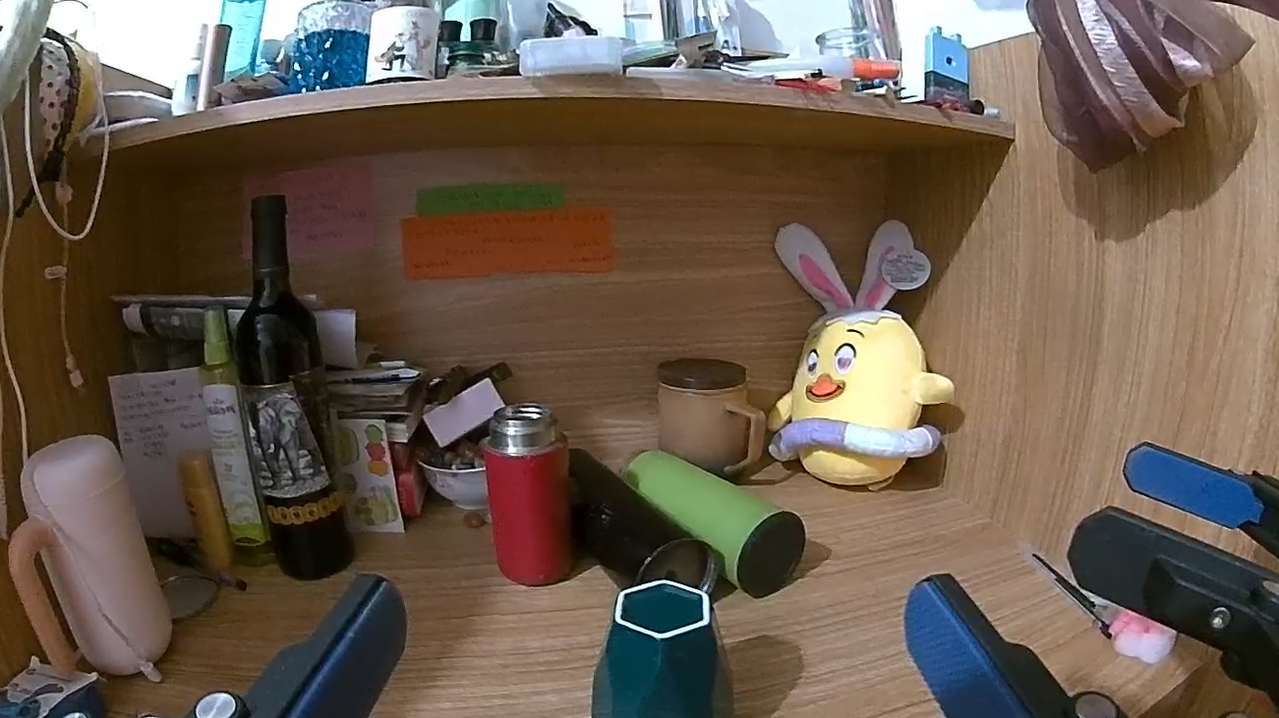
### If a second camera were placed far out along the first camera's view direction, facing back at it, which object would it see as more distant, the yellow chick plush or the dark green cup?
the dark green cup

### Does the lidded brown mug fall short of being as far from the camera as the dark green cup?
no

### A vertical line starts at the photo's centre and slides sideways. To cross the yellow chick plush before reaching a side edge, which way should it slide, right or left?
right

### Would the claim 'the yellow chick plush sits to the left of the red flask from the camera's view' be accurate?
no

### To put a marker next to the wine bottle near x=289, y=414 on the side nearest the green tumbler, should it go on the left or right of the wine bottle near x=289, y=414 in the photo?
right

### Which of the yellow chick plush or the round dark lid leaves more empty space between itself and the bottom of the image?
the yellow chick plush

